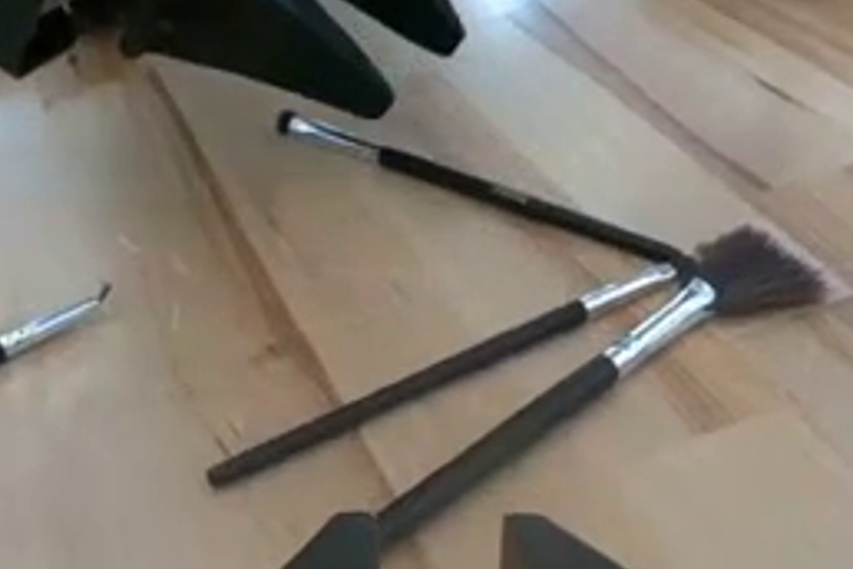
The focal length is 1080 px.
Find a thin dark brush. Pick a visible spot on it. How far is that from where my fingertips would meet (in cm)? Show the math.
Where the fingertips would meet: at (449, 558), depth ≈ 10.9 cm
Thin dark brush: at (762, 276), depth ≈ 27.9 cm
Ahead = object depth - fingertip depth = 27.9 - 10.9 = 17.0 cm
Right of the fingertips ≈ 9.8 cm
Down from the fingertips ≈ -4.4 cm
Straight-line distance = √(ahead² + right² + down²) = √(17.0² + 9.8² + (-4.4)²) = 20.1 cm
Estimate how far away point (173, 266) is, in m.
0.315
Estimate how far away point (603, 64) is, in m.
0.382
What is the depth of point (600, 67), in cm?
38.0
